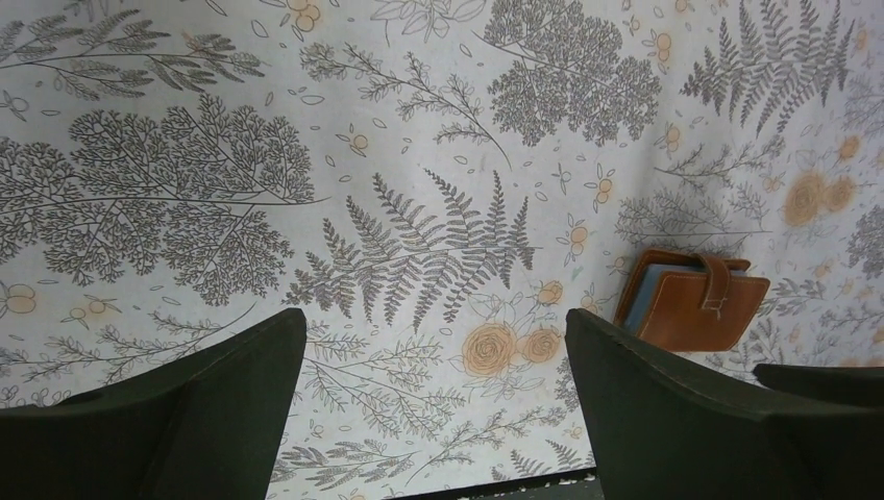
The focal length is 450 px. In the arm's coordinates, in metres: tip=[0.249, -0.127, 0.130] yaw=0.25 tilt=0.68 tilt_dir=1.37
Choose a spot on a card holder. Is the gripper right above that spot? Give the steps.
Card holder: pixel (691, 297)
Spot straight below the gripper: (371, 233)
Offset right in the image ≈ 0.212 m
Offset up in the image ≈ -0.053 m
Image right, in the arm's axes = (cos(yaw), sin(yaw)) = (cos(0.25), sin(0.25)) = (0.969, 0.247)
Image up, in the arm's axes = (-sin(yaw), cos(yaw)) = (-0.247, 0.969)
Move = offset right * image right + offset up * image up = 0.212 * (0.969, 0.247) + (-0.053) * (-0.247, 0.969) = (0.219, 0.001) m
Goal = tip + move = (0.249, -0.127) + (0.219, 0.001) = (0.468, -0.126) m
Length of the move = sqrt(0.219^2 + 0.001^2) = 0.219 m
Lined up (within 0.02 m)? 0.219 >= 0.02, so no
